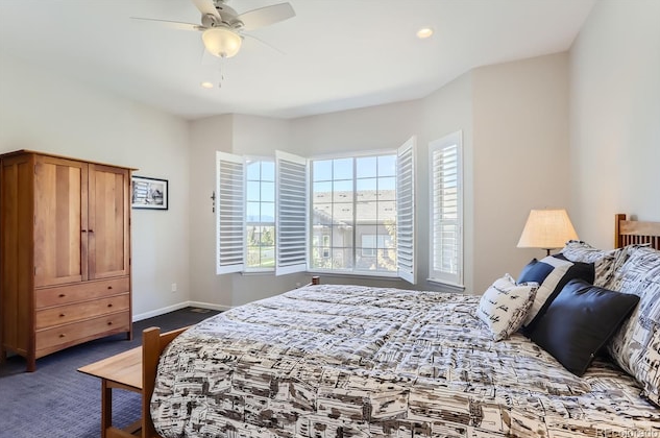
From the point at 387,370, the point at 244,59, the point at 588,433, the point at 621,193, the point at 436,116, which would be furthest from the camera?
the point at 436,116

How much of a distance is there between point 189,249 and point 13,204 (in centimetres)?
227

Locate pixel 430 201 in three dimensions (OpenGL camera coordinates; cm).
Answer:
(121, 21, -405)

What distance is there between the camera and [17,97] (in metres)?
3.25

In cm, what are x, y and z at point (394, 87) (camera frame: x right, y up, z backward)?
(75, 153, -388)

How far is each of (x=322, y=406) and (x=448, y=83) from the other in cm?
363

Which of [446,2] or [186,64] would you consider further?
[186,64]

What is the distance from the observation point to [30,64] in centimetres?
333

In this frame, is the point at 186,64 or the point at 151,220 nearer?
the point at 186,64

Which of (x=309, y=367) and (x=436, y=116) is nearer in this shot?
(x=309, y=367)

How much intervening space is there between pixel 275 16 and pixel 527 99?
98.7 inches

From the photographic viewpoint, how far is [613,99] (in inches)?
88.2

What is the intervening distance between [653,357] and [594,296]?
0.31 metres

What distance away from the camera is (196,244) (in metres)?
5.07

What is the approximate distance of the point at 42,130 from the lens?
3.44 m

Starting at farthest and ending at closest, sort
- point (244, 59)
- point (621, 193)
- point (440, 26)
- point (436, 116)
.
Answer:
point (436, 116) → point (244, 59) → point (440, 26) → point (621, 193)

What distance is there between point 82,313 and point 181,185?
225cm

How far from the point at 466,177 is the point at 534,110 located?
2.83 ft

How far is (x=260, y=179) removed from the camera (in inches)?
191

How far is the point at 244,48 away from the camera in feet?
9.83

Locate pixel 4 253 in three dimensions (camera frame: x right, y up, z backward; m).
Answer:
(-3.04, -0.33, -3.12)

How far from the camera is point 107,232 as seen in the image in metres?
3.54

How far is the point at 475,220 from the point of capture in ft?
11.1
